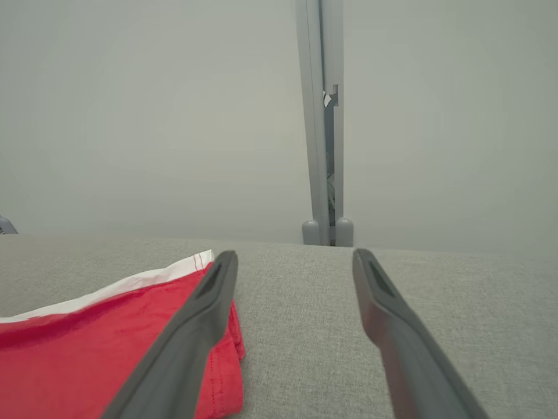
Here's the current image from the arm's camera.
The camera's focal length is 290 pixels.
Now determine: the surface at (129, 201) or the grey metal post @ (320, 116), which is farther from the camera?

the surface at (129, 201)

Q: distance between the surface at (206, 102) and the grey metal post @ (320, 116)? No need to be exact.

22 cm

For my depth test, please say which of the surface at (291, 67) and the surface at (191, 121) is the farther object.

the surface at (191, 121)

